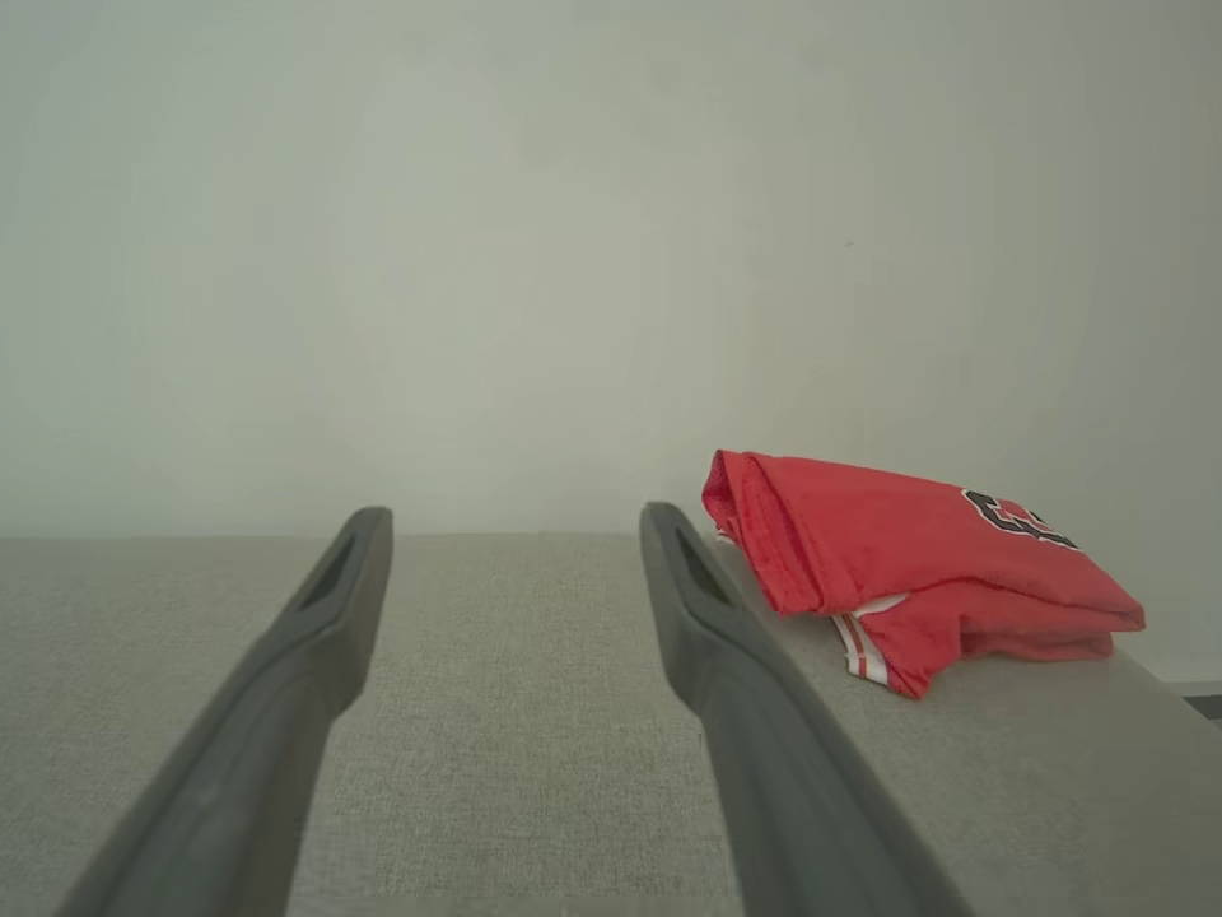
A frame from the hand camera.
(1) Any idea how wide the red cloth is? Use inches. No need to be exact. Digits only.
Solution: 8
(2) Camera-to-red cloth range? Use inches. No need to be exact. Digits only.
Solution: 13
